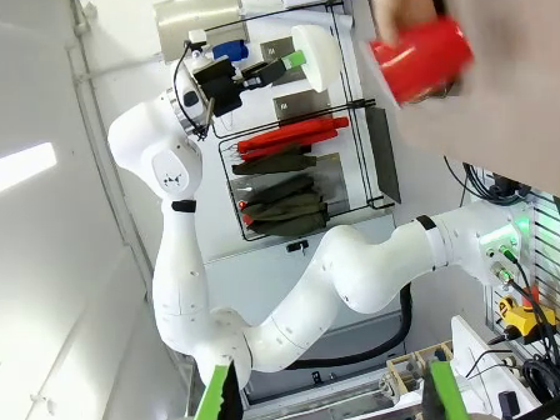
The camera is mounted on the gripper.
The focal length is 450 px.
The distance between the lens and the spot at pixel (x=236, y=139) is 359.3 centimeters.
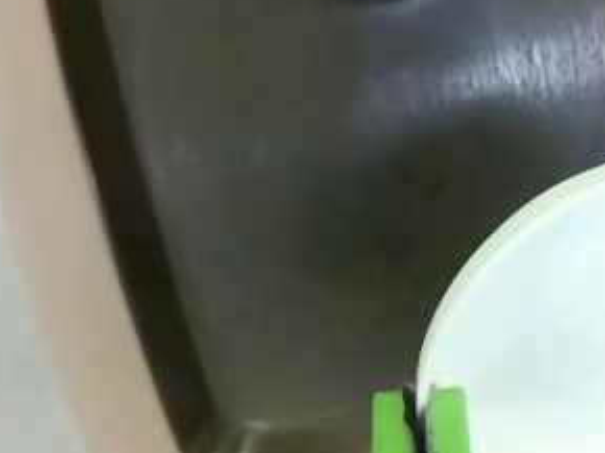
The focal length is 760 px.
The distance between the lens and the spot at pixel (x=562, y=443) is 15.6 centimeters.
